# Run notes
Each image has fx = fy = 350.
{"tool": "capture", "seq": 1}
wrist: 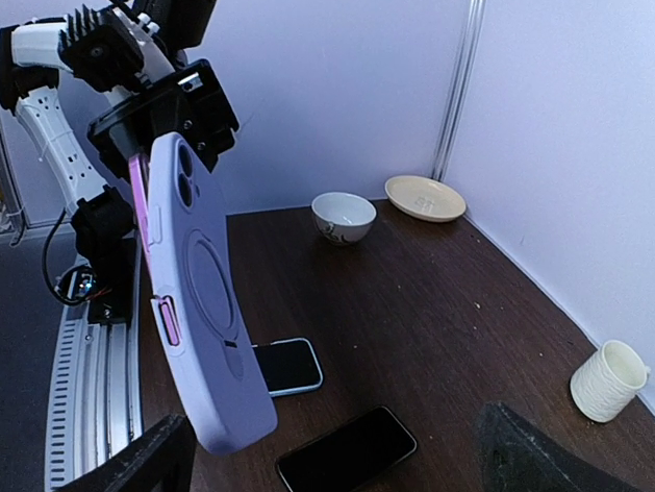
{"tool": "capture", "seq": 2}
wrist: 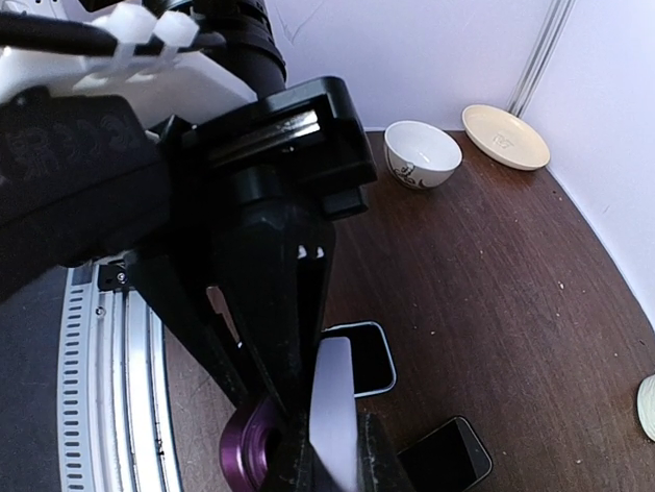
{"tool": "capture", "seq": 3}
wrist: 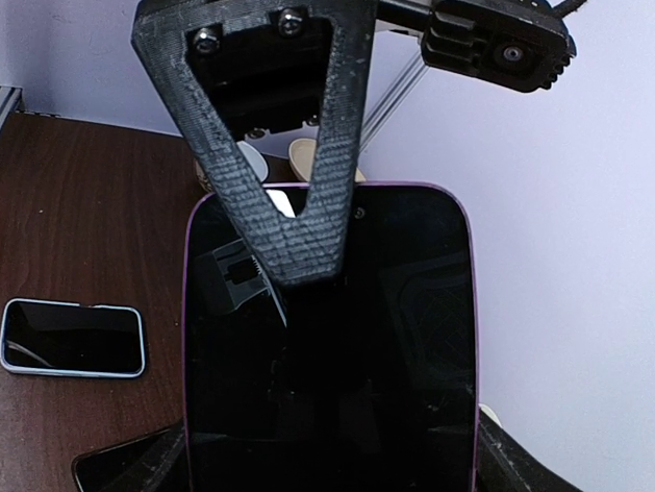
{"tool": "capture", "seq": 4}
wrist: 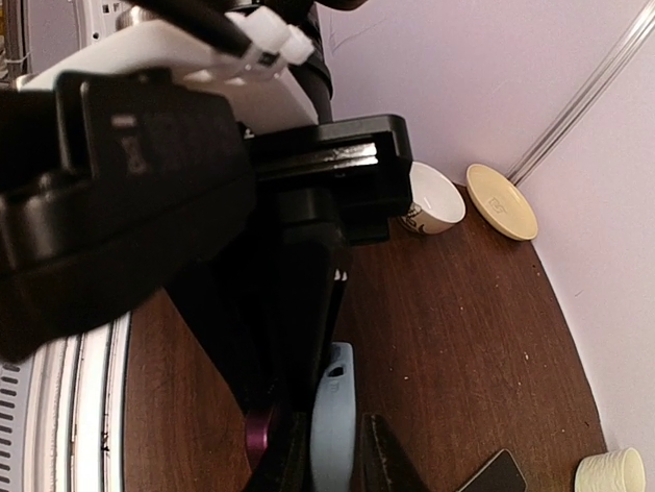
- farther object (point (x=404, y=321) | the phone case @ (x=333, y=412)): point (x=404, y=321)
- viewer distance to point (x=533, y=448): 370 millimetres
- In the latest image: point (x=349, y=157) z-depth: 94 millimetres
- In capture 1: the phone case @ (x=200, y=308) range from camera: 134 millimetres
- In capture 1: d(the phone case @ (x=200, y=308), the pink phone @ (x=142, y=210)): 50 millimetres
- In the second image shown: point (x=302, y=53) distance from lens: 502 millimetres
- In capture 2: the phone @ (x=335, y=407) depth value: 82 millimetres
